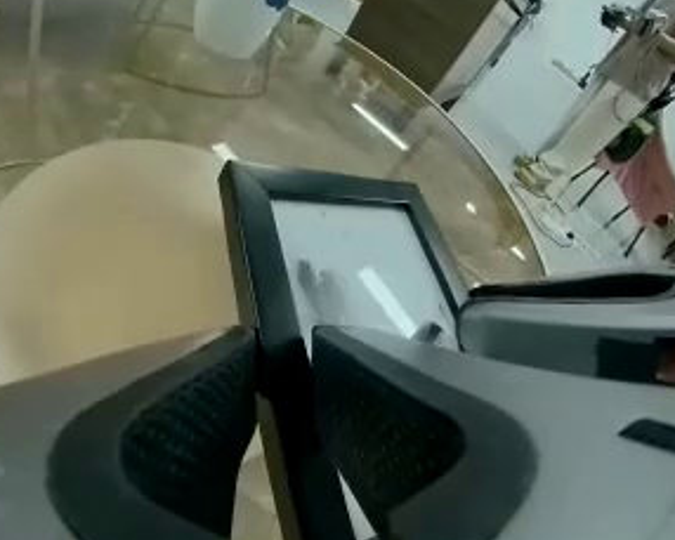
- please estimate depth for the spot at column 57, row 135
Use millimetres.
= 344
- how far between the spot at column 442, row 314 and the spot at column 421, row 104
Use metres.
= 0.357
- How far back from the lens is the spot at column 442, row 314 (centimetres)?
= 16.9
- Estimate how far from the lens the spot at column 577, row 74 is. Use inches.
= 160.8
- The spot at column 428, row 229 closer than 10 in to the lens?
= yes
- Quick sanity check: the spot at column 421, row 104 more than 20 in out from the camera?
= no
